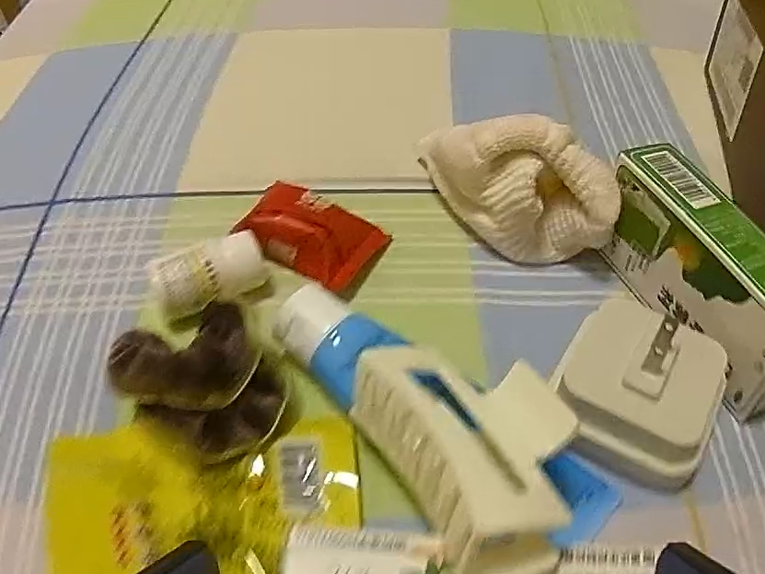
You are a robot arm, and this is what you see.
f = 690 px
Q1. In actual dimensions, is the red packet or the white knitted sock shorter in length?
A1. The red packet

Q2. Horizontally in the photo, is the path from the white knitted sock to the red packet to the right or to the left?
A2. Left

